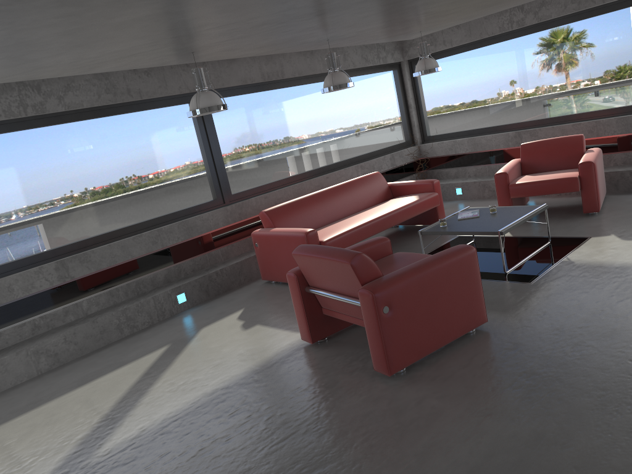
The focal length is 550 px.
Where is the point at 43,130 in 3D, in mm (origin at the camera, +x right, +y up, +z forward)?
(-2876, 1124, 5777)

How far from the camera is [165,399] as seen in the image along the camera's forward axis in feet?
13.8

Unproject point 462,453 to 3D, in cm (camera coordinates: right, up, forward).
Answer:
(76, -112, 284)

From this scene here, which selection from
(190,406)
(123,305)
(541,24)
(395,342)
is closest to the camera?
(395,342)

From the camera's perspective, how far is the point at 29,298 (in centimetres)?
556

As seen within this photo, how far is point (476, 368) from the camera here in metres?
3.65

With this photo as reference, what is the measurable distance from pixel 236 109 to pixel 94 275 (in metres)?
2.91

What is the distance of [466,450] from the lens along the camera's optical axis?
2.86 m

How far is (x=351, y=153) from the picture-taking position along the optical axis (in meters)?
8.94

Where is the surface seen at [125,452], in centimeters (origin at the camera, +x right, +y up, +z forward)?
(-124, -141, 357)

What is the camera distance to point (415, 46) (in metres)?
9.36

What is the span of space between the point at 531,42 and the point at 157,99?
5495mm

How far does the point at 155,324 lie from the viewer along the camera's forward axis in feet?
20.1

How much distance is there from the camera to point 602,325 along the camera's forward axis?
3854 millimetres

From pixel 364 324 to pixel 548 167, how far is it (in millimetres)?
4551

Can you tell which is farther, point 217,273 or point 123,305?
point 217,273

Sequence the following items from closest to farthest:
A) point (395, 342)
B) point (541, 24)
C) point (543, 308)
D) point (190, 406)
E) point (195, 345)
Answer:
point (395, 342)
point (190, 406)
point (543, 308)
point (195, 345)
point (541, 24)

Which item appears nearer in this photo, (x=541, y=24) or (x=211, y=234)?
(x=211, y=234)

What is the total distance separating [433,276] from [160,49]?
289 cm

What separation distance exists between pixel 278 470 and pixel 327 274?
1488mm

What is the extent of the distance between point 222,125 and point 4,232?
116 inches

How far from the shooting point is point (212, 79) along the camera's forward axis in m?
6.98

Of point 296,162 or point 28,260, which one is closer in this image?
point 28,260
